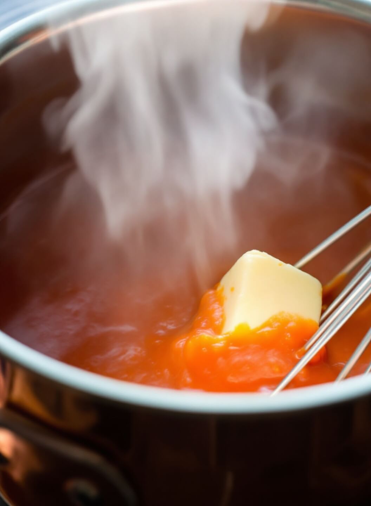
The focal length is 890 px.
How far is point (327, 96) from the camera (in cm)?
44.1
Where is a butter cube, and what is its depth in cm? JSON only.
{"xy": [267, 291], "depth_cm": 34.1}
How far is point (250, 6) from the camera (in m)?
0.414
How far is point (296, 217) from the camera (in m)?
0.413
